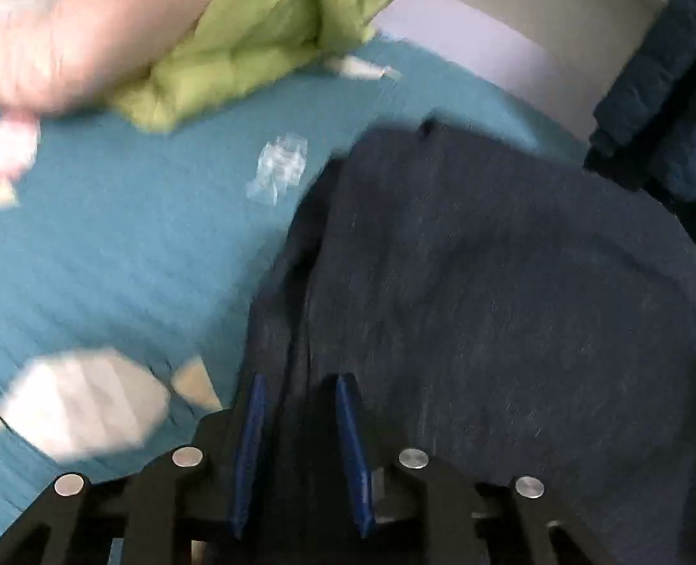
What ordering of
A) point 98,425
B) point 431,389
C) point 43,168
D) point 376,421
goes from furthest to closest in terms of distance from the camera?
point 43,168, point 98,425, point 431,389, point 376,421

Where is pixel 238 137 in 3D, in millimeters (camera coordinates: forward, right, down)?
(354, -104, -143)

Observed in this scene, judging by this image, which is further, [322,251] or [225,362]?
[225,362]

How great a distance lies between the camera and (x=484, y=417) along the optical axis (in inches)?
4.50

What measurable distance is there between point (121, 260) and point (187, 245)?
0.050 meters

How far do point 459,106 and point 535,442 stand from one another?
0.582 meters

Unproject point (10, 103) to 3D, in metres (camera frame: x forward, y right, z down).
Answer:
(0.258, -0.340, -0.192)

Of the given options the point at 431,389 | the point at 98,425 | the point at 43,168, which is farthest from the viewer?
the point at 43,168

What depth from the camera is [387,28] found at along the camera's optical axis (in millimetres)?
706

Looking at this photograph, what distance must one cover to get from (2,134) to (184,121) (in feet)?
0.678

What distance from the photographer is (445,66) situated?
67.9cm

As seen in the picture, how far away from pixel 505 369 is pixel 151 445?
0.181m

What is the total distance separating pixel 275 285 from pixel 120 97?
346 mm

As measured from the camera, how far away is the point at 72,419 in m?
0.174

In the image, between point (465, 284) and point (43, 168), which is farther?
point (43, 168)

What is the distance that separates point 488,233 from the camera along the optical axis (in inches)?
5.58

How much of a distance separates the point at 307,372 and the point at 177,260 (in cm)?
18.0

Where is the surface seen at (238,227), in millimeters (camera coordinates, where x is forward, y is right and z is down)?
(291, -84, -43)

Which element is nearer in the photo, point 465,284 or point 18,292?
point 465,284

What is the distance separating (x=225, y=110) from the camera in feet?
1.228

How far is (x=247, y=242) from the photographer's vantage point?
284mm

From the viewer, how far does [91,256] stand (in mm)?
237

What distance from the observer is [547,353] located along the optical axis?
0.124 metres
